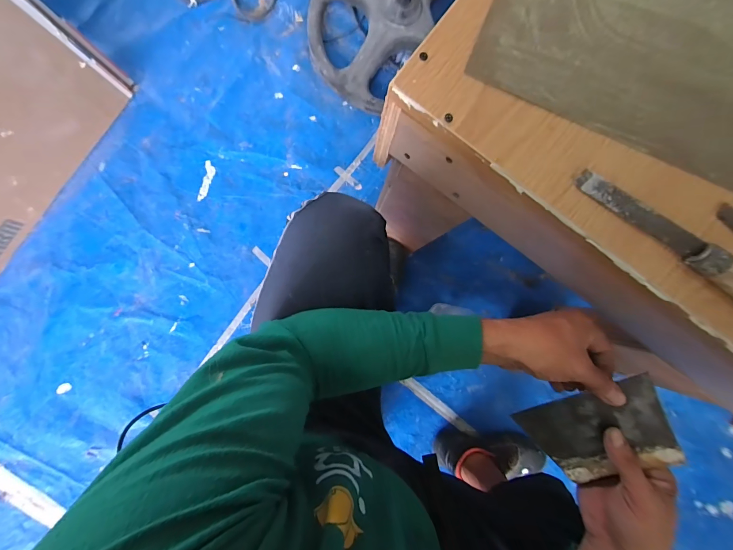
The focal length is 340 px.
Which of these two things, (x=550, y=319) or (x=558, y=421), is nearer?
(x=550, y=319)

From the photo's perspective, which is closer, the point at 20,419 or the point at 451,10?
the point at 451,10

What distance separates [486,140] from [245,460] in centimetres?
30.0

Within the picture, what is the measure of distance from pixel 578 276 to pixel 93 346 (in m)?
1.06

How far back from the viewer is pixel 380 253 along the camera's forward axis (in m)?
0.40

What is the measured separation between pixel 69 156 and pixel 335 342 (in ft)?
3.12

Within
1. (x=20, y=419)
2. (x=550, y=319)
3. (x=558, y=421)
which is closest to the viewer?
(x=550, y=319)

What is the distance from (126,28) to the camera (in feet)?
2.97

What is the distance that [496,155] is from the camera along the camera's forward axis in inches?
11.32

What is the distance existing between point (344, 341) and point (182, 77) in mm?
956

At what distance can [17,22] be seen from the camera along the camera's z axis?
25.64 inches

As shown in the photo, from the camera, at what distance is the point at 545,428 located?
16.10 inches

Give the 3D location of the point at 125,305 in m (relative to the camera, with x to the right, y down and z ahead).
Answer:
(-0.621, 0.078, 0.870)

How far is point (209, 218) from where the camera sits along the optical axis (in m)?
0.89

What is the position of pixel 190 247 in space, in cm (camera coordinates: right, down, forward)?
(-45.8, -7.2, 87.8)

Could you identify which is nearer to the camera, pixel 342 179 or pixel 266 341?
pixel 266 341

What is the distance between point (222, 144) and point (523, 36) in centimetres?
81.7

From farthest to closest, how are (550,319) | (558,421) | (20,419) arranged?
(20,419), (558,421), (550,319)

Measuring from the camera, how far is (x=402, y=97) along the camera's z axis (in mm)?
289

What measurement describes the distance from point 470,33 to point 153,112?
92.4 centimetres

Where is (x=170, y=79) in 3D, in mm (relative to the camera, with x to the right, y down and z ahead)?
(-530, -528, 912)

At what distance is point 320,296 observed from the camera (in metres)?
0.39

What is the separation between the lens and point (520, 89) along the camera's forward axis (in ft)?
0.95
